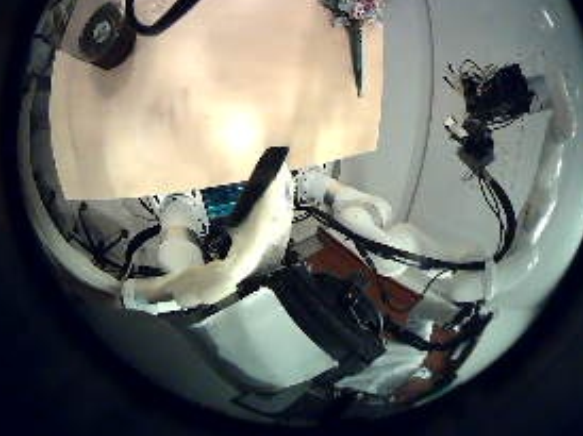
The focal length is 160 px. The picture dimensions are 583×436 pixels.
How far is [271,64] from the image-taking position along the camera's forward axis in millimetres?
266

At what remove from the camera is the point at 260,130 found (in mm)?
368

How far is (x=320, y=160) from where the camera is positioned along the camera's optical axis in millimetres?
528

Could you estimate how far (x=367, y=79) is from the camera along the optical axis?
16.67 inches

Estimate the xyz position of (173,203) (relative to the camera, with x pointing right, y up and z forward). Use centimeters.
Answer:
(-30.4, 0.6, 38.6)

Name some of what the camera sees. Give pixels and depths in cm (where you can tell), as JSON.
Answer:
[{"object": "vase", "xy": [107, 35]}, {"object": "bouquet", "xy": [356, 3], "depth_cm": 14.5}]

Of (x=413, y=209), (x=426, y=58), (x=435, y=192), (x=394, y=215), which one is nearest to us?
(x=426, y=58)

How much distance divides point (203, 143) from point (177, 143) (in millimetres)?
60

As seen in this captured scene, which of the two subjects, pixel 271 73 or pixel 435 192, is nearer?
pixel 271 73

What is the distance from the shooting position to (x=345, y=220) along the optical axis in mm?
394

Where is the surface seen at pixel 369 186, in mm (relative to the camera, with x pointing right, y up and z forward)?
(689, 238, 1357)

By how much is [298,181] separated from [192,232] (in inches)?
14.98

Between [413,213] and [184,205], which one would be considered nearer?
[184,205]

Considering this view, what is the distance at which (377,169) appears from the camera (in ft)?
3.94

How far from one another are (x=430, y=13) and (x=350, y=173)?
1.52 m

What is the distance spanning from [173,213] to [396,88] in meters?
1.38

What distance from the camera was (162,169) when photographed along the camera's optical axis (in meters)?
0.31

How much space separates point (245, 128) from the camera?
34.6 cm
